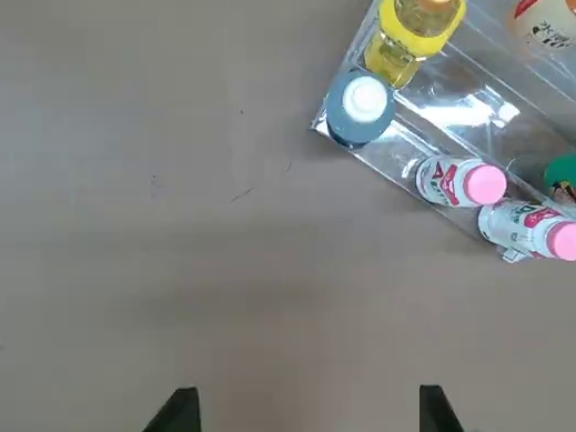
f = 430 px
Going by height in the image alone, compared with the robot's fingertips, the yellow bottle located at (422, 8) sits higher.
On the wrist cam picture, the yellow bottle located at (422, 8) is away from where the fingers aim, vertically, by 20.3 cm up.
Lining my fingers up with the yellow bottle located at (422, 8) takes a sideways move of 6.9 cm right.
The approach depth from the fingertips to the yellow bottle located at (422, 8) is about 17.4 cm.
